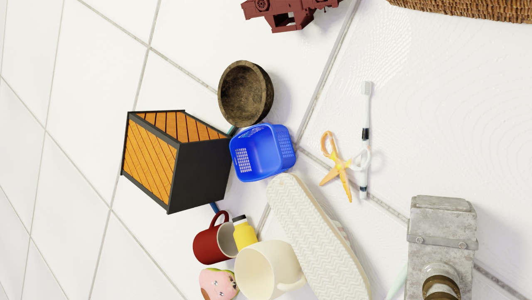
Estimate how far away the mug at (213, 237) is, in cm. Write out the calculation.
Opposite edges: (218, 211), (218, 262)
Real size across the view ≈ 10.7 cm
Size in the image = 262 - 211 = 51 px
Focal length ≈ 380 px
Distance from the camera = focal length × real size / size in the image = 380 × 10.7 / 51 = 79.7 cm
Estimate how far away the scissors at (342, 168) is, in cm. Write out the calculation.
Opposite edges: (369, 146), (348, 201)
Real size across the view ≈ 9.4 cm
Size in the image = √((369 - 348)² + (201 - 146)²) = 59 px
Distance from the camera = focal length × real size / size in the image = 380 × 9.4 / 59 = 60.5 cm
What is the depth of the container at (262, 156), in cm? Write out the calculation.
Opposite edges: (232, 162), (292, 143)
Real size across the view ≈ 11.6 cm
Size in the image = √((292 - 232)² + (162 - 143)²) = 63 px
Distance from the camera = focal length × real size / size in the image = 380 × 11.6 / 63 = 70.0 cm
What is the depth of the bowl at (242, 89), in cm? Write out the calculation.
Opposite edges: (245, 60), (245, 127)
Real size across the view ≈ 12.5 cm
Size in the image = 127 - 60 = 67 px
Distance from the camera = focal length × real size / size in the image = 380 × 12.5 / 67 = 70.9 cm
